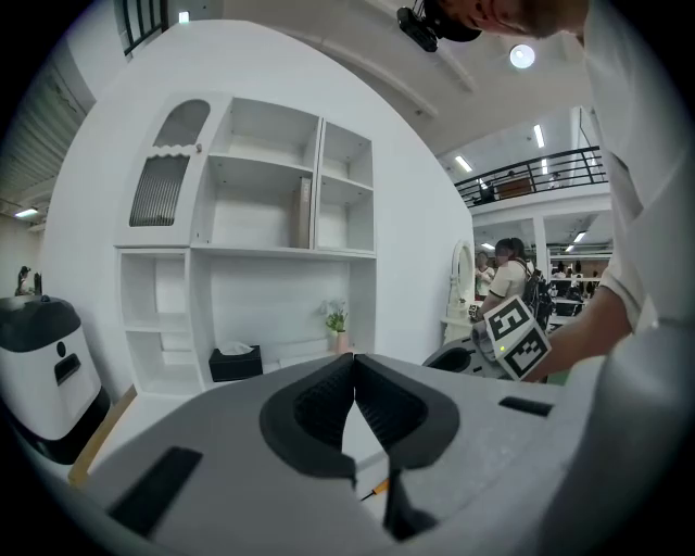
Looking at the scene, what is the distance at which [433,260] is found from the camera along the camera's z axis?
1.350 meters

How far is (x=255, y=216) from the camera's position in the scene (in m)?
0.670

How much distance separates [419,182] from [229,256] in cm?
149.1

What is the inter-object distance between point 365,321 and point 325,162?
90.8cm

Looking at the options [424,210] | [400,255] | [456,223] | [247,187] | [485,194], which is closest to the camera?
[247,187]

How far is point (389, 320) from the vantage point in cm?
106.9

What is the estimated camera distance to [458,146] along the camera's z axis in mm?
3260

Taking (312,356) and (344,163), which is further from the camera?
(344,163)

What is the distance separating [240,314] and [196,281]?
0.897 feet

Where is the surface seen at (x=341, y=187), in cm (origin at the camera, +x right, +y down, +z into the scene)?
(-3.3, -39.8, 67.9)

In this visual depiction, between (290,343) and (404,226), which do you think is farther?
(404,226)

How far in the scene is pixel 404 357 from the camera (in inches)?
46.77

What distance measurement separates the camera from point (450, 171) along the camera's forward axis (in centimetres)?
406.5

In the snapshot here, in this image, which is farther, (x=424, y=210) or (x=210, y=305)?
(x=424, y=210)

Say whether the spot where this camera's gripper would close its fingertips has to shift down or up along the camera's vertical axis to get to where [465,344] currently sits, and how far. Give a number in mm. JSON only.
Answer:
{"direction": "down", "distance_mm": 58}

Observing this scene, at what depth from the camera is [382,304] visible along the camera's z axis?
103.2 cm

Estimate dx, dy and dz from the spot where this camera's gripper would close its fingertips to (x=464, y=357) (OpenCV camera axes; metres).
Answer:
(0.173, 0.075, 0.101)

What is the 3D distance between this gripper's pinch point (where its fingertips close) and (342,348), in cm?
73.8

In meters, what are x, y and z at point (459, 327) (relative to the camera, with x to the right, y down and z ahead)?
(1.005, 0.464, 1.289)

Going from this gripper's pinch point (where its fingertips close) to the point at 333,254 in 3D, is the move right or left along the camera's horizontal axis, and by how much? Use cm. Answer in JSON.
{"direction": "left", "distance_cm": 6.5}

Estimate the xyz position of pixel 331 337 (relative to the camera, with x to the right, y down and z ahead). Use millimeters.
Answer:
(-95, 334, 866)

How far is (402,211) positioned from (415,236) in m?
0.221

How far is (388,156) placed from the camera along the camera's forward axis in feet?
3.463

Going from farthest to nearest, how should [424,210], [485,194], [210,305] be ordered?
1. [485,194]
2. [424,210]
3. [210,305]

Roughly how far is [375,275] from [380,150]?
97.2cm

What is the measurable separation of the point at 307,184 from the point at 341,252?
291 millimetres

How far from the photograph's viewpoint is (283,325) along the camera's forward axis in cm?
74.8
